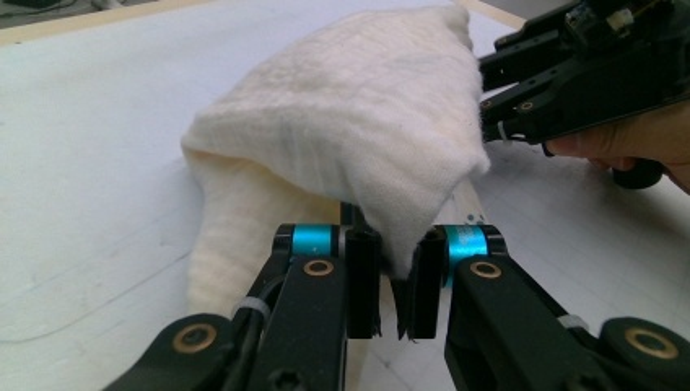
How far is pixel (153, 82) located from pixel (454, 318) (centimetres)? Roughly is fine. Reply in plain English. About 25cm, straight-line.
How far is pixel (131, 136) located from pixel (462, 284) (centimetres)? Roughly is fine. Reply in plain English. About 20cm, straight-line.
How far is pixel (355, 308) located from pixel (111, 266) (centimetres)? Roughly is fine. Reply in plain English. About 12cm, straight-line.
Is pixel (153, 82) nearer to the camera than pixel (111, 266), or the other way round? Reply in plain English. Should be pixel (111, 266).
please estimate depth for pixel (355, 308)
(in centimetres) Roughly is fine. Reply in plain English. It's 9cm away.
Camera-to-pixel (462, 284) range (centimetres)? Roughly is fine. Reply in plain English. It's about 7cm away.
